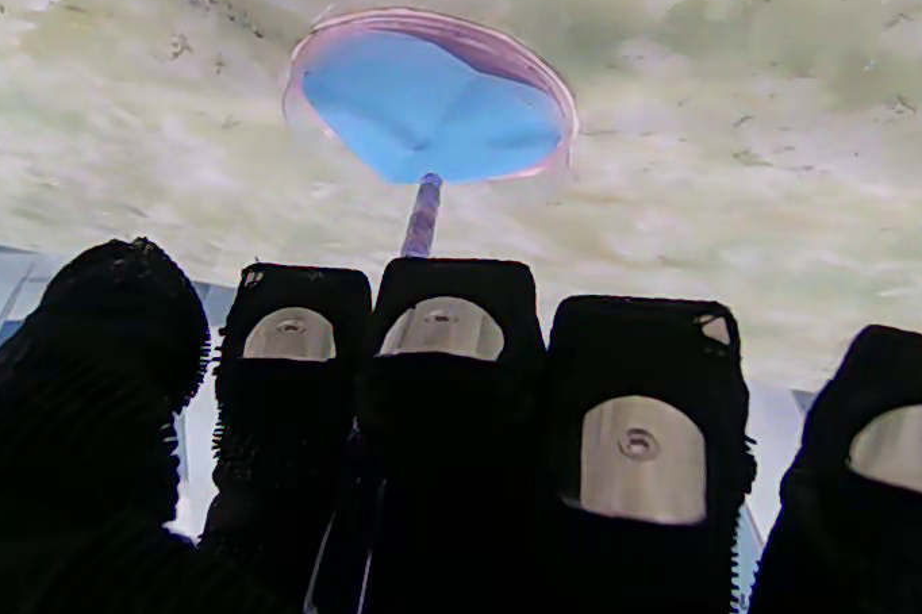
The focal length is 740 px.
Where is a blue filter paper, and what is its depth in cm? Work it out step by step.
Position in the image: (427, 116)
Edges: (310, 67), (533, 166)
Apparent span = sqrt((533 - 310)^2 + (166 - 67)^2) = 244 px
Real span: about 7.2 cm
Depth = focal length * real span / apparent span = 740 * 7.2 / 244 = 21.8 cm
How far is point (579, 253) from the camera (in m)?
0.279
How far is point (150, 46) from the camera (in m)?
0.213
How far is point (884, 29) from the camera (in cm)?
15.4
